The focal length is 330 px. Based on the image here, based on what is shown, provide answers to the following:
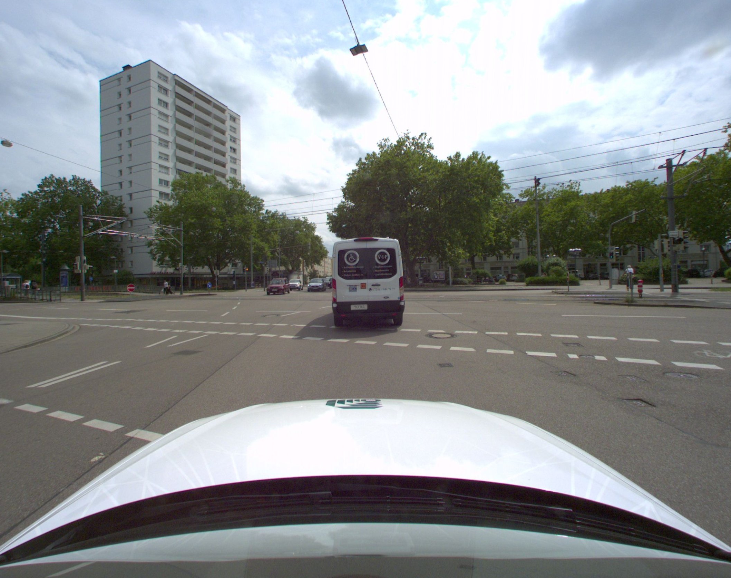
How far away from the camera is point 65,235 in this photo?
55.3m

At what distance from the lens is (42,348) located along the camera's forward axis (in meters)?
8.39

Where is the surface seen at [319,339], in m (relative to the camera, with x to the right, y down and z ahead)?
(-1.10, 1.17, 7.88)

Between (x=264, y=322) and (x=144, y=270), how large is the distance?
67568mm

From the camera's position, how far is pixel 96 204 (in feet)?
197

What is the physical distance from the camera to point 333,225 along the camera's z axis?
43589 millimetres

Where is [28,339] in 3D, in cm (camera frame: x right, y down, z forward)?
(-970, 144, 918)

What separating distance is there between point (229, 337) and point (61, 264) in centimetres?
6987

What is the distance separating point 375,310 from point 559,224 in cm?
5940

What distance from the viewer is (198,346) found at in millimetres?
7568

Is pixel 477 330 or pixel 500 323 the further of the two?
pixel 500 323

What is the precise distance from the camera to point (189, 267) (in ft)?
199

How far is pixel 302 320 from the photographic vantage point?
11.6 m

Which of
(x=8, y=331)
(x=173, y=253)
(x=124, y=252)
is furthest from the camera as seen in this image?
(x=124, y=252)

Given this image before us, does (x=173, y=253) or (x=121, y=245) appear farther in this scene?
(x=121, y=245)

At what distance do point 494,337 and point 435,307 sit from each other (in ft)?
21.0

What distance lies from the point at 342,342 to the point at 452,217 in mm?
33331

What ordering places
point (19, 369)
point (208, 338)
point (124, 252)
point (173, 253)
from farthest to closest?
1. point (124, 252)
2. point (173, 253)
3. point (208, 338)
4. point (19, 369)

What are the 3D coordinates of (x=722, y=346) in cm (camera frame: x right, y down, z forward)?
(656, 102, 659)

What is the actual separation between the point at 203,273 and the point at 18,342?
239 feet

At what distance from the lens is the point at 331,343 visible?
7.70 m

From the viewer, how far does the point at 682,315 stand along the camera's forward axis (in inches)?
402

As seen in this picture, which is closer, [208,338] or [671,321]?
[208,338]
